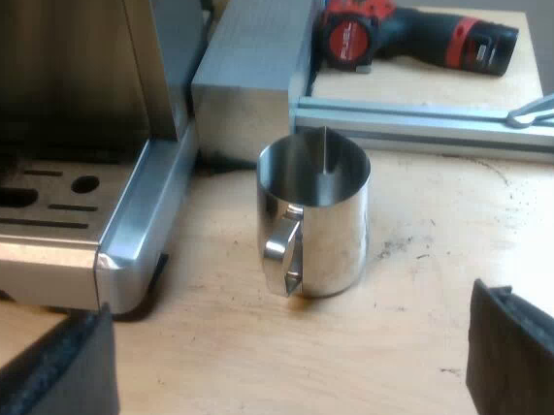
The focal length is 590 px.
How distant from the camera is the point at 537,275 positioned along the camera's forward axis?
0.413 meters

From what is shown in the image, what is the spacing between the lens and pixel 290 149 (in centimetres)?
39.8

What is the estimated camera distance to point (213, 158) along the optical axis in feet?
1.652

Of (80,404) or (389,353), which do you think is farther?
(389,353)

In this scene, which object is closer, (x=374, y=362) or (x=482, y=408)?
(x=482, y=408)

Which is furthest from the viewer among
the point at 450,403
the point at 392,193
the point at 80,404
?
the point at 392,193

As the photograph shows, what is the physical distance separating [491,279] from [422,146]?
0.141m

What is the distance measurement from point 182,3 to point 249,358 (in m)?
0.266

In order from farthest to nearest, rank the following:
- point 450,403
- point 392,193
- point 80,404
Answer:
point 392,193 → point 450,403 → point 80,404

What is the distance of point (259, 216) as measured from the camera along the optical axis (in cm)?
38.5

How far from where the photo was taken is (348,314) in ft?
1.294

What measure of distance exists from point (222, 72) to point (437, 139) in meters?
0.186

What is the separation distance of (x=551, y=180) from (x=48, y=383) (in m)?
0.480

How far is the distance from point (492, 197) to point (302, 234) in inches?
7.65

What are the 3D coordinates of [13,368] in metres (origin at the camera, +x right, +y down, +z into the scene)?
(-0.034, 0.021, 0.078)

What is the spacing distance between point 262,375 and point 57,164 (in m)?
0.212

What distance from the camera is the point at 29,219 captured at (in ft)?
1.280

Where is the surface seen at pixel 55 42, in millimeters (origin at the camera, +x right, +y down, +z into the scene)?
(-151, -113, 413)

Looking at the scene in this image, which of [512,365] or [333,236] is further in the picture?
[333,236]

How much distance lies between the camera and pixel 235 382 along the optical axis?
1.184ft

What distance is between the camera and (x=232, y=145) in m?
0.491

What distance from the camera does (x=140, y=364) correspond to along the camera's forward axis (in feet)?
1.224

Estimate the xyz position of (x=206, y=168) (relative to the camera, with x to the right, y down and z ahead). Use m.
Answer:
(-0.060, -0.034, 0.507)
